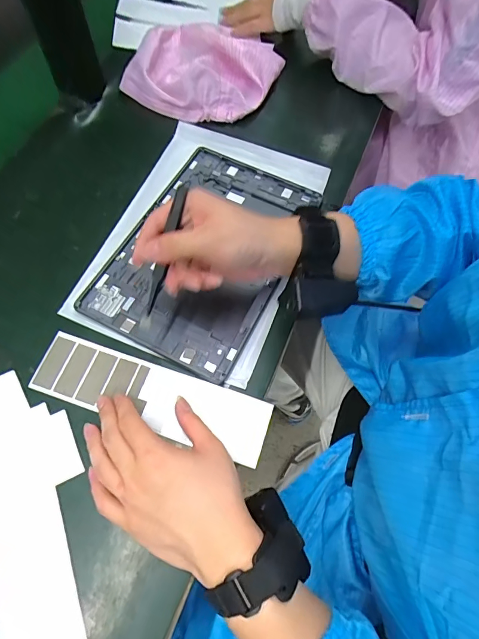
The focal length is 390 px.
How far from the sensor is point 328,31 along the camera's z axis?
50.8 cm

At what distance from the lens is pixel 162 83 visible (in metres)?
0.509

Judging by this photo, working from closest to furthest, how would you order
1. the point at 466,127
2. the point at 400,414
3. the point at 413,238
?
the point at 400,414 < the point at 413,238 < the point at 466,127

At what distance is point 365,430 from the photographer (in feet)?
1.162

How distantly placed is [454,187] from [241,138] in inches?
10.07

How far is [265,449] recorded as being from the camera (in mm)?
1050

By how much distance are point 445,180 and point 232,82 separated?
1.072 feet

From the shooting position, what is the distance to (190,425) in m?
0.326

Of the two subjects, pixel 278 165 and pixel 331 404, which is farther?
pixel 331 404

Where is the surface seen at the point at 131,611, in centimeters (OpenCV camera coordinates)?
(-8.0, 21.6, 28.8)

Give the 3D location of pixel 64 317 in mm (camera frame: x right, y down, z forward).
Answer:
(-174, -2, 385)

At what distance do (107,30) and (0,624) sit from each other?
70.2 centimetres

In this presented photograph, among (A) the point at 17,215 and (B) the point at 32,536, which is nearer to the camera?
(B) the point at 32,536

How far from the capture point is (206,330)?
0.381 metres

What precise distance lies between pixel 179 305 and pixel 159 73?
0.359 meters

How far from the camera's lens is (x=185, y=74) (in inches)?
19.96

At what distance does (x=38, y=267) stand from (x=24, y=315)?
58 millimetres

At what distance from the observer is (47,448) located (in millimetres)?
333

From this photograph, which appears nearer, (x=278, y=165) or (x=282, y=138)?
(x=278, y=165)

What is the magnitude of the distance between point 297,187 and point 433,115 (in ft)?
0.743

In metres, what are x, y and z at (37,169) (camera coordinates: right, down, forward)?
(-0.244, -0.182, 0.471)

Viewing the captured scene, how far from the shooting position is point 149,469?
11.23 inches

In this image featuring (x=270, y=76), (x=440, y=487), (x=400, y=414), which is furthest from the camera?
(x=270, y=76)
